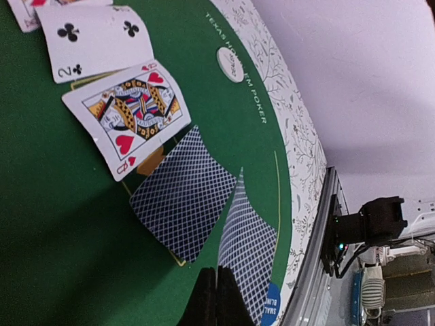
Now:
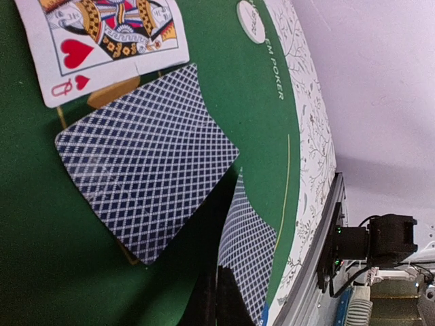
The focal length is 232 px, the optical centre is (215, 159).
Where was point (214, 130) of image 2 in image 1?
[217, 168]
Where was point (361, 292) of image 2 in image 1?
[373, 272]
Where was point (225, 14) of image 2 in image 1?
[209, 68]
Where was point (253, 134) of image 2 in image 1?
[245, 160]
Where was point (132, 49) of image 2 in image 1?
[156, 129]
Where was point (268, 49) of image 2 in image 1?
[248, 82]
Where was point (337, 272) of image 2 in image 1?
[343, 256]
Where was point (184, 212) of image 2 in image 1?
[207, 227]
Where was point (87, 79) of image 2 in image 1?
[134, 158]
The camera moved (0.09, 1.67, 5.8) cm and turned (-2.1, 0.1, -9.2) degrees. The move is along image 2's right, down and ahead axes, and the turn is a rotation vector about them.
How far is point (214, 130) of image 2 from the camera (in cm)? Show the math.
In image 1: (217, 168)
Lens distortion: small
Without the rotation = (217, 168) rotated by (2.1, -0.1, 9.2) degrees = (216, 160)
Disparity in y = 160 - 130 = 30 px
Pixels from centre = 160 - 159 = 1 px
Depth = (focal length * move down - pixels from centre * move ahead) / disparity = (232 * 1.67 - 1 * 5.8) / 30 = (387.44 - 5.8) / 30 = 381.64 / 30 = 12.7 cm
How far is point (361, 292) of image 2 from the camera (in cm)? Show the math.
In image 1: (373, 272)
Lens distortion: too large to triangulate
Depth: about 55.1 cm
